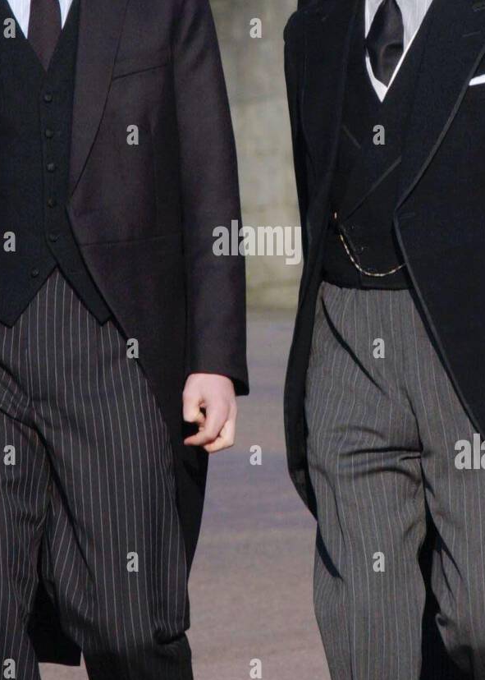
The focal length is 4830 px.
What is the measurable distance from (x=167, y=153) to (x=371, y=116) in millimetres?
464

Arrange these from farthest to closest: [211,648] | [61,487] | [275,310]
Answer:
[275,310] → [211,648] → [61,487]

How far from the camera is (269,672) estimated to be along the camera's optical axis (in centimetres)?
1278

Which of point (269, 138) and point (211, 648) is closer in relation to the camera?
point (211, 648)

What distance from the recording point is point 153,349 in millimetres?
9150

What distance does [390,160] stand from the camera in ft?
29.4

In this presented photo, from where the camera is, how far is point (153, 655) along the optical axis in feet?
29.6

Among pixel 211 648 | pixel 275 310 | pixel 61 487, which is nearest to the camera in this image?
pixel 61 487

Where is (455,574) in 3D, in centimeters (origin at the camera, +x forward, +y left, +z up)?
(886, -39, -43)

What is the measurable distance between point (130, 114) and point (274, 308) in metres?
22.0

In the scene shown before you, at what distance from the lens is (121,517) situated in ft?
29.5

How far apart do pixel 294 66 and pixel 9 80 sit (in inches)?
26.2

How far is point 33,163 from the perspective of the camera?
907cm

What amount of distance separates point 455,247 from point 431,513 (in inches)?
20.1

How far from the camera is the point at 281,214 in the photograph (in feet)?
103

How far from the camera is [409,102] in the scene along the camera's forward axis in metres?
8.98

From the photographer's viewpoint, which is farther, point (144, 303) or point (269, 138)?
point (269, 138)

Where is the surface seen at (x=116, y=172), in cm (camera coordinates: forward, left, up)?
(914, 24, 32)

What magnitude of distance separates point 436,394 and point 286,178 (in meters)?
22.5

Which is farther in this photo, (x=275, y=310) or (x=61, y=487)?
(x=275, y=310)

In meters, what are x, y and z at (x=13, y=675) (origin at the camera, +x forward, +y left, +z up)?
(8.95, 0.42, -0.62)

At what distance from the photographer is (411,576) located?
8.93 meters

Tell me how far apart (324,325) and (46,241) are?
1.90ft
